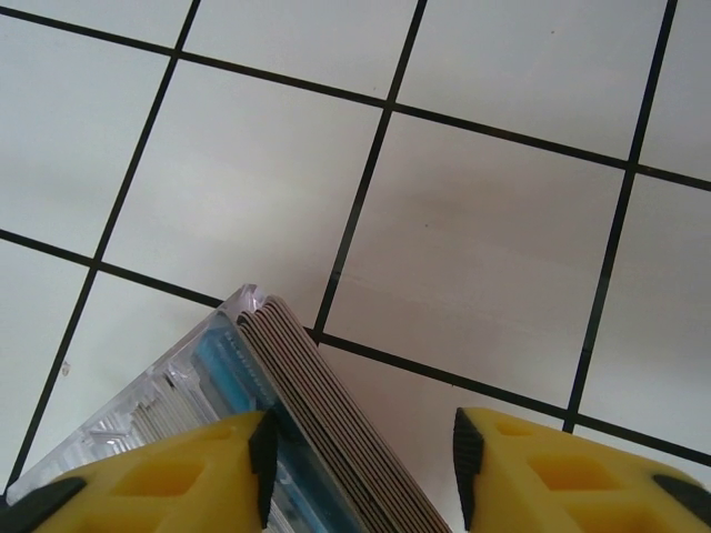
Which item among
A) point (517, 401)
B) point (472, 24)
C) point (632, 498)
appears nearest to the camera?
point (632, 498)

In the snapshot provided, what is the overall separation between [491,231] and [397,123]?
2.33 inches

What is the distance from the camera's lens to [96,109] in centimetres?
19.5

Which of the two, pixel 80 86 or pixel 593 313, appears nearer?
pixel 593 313

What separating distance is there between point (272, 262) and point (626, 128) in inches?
5.98

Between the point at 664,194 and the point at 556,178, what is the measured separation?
0.04 metres

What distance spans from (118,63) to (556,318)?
0.22 meters

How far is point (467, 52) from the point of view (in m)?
0.18

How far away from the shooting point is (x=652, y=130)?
0.568ft

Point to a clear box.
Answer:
(133, 411)

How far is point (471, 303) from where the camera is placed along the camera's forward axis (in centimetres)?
17.0

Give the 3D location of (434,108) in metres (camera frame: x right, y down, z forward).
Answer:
(0.033, -0.068, 0.182)

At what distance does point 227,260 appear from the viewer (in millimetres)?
180

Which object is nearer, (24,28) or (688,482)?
(688,482)

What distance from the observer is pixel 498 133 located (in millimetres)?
178

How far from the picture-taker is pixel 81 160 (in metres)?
0.19

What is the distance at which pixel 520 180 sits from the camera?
17.5 cm

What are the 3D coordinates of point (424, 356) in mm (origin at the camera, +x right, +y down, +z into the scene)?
(27, 33, 169)
